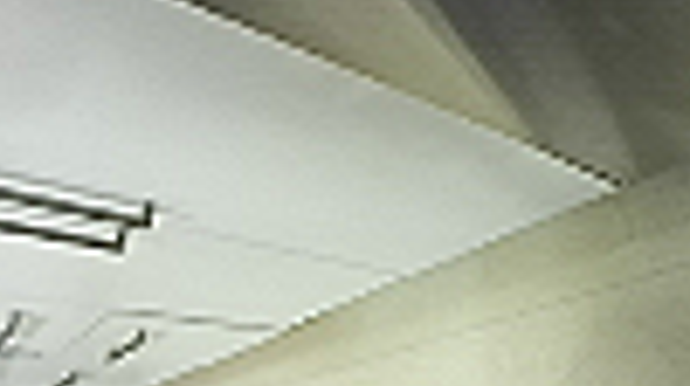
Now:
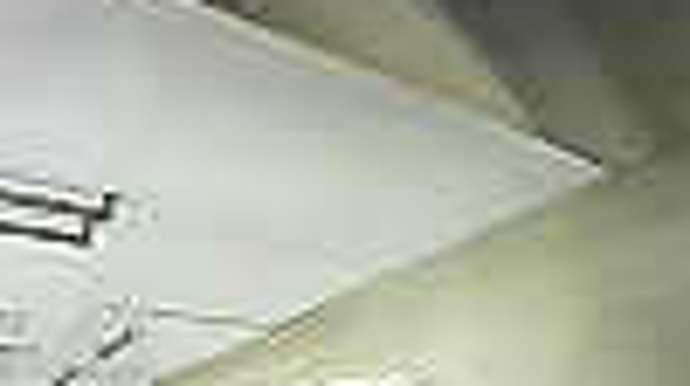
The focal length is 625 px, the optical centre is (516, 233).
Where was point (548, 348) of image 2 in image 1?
[554, 350]
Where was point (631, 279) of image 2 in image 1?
[634, 286]
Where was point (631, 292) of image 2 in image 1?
[634, 299]
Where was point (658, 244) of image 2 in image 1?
[660, 254]
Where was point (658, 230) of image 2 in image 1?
[660, 241]
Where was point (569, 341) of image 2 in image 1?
[574, 344]
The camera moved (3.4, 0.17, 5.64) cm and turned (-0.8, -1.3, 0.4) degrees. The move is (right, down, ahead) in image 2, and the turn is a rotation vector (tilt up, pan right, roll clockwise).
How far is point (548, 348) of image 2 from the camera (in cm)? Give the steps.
Match in image 1: (554, 350)
Lens distortion: small
With the camera's turn undone = (554, 350) rotated by (0.8, 1.3, -0.4) degrees = (569, 341)
Disparity in x = 569 − 548 = 21 px
Pixels from centre = 569 − 516 = 53 px
Depth = (focal length × move right − pixels from centre × move ahead) / disparity = (625 × 3.4 − 53 × 5.64) / 21 = (2125 − 298.92) / 21 = 1826.08 / 21 = 87.0 cm
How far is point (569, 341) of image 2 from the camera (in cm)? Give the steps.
Match in image 1: (574, 344)
Lens distortion: small
With the camera's turn undone = (574, 344) rotated by (0.8, 1.3, -0.4) degrees = (589, 335)
Disparity in x = 589 − 569 = 20 px
Pixels from centre = 589 − 516 = 73 px
Depth = (focal length × move right − pixels from centre × move ahead) / disparity = (625 × 3.4 − 73 × 5.64) / 20 = (2125 − 411.72) / 20 = 1713.28 / 20 = 85.7 cm
